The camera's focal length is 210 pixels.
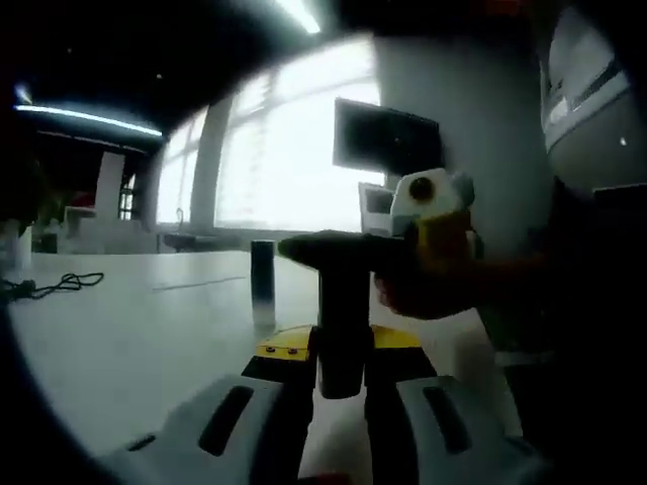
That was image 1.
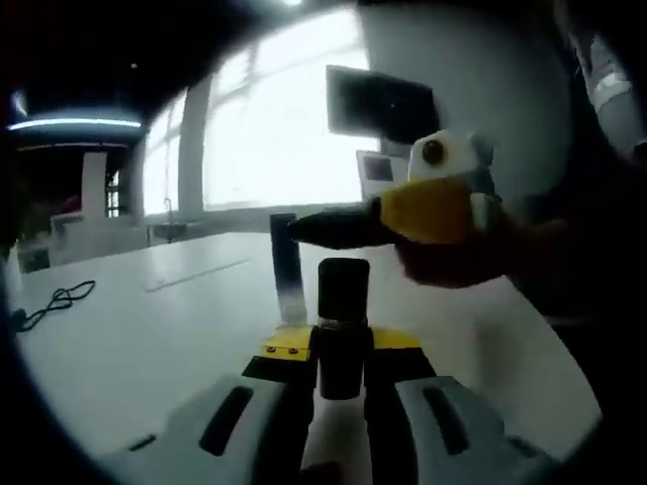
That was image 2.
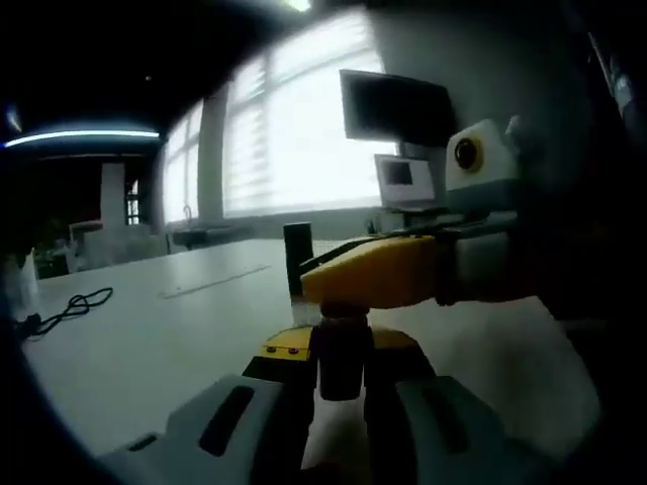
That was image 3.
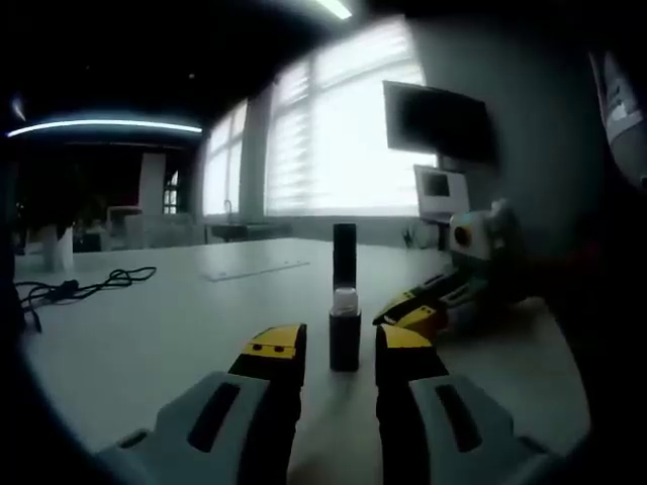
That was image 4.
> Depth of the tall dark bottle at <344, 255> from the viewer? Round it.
0.3 meters.
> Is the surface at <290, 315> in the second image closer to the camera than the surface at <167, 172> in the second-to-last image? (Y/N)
Y.
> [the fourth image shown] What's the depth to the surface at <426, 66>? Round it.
1.1 meters.
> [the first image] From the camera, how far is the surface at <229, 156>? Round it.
2.0 meters.
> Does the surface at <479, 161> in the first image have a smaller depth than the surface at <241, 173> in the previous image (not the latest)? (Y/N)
Y.
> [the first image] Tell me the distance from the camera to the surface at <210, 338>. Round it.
0.2 meters.
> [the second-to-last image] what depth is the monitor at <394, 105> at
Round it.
0.8 meters.
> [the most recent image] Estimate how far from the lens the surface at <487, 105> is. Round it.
0.8 meters.
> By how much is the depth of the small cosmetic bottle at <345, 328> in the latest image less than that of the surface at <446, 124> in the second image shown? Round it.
0.8 meters.
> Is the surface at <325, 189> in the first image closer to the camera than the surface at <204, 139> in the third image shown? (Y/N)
Y.
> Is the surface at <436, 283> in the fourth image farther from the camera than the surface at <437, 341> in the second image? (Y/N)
Y.
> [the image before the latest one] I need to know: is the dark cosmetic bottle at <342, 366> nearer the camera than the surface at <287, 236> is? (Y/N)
Y.
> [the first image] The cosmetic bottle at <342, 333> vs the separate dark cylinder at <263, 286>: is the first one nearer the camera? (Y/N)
Y.
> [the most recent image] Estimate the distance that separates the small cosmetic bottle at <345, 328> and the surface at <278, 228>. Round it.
2.0 meters.
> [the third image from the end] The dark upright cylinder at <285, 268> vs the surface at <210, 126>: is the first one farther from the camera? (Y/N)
N.
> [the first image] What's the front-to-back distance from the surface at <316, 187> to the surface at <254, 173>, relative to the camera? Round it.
0.3 meters.
